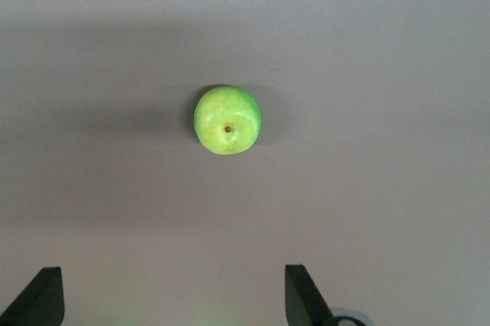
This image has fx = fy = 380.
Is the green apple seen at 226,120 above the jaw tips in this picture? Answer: Yes
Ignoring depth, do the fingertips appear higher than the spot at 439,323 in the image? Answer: Yes
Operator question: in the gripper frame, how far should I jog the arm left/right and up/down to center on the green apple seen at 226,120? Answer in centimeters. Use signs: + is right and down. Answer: 4.5, -4.6
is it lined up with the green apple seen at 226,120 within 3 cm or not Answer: No
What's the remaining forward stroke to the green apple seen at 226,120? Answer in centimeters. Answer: 27.6
